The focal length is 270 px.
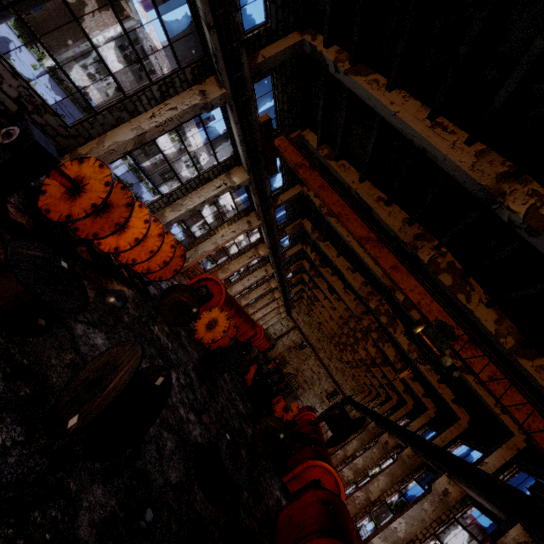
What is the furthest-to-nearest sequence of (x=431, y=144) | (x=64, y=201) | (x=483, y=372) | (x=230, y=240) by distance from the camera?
(x=230, y=240) > (x=483, y=372) > (x=431, y=144) > (x=64, y=201)

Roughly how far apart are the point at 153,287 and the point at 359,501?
666 inches

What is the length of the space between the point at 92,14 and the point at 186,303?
29.0 meters

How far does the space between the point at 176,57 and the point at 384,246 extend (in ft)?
31.8

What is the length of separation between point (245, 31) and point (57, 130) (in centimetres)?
703

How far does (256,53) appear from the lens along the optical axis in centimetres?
999

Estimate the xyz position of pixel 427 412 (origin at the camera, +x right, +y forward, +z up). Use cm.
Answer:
(1196, 2097, -1084)

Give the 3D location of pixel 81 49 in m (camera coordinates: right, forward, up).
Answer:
(-14.61, 20.83, 17.02)

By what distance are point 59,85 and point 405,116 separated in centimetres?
2555

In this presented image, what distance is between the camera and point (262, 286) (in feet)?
100

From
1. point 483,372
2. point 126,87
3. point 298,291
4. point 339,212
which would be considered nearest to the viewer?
point 483,372

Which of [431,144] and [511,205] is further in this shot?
[431,144]

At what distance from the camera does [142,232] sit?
8273mm

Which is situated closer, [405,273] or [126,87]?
[405,273]

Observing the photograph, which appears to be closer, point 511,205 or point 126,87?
point 511,205

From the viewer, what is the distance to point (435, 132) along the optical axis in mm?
7965

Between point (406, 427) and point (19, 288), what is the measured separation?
81.1ft

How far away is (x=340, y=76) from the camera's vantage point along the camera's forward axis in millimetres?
9516

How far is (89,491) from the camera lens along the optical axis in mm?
3857

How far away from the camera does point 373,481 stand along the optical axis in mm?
16219

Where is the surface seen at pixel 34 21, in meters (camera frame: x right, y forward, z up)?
(-20.87, 23.89, 21.99)

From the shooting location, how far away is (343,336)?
36500 mm

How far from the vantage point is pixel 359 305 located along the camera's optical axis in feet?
79.7
